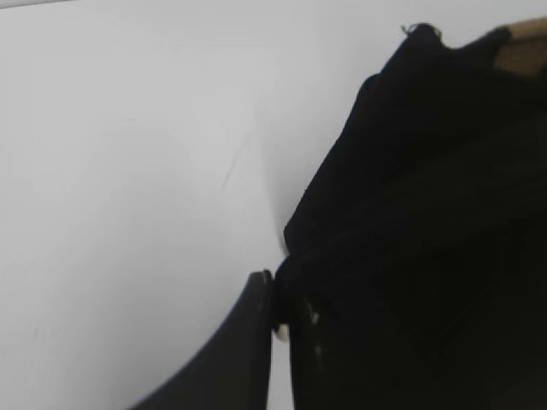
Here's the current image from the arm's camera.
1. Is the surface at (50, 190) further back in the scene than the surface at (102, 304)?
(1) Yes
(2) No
1
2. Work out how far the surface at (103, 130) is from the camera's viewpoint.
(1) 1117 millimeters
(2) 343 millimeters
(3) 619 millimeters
2
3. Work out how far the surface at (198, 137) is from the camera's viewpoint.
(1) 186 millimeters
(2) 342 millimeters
2
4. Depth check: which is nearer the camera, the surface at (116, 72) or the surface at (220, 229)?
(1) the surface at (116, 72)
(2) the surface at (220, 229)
2
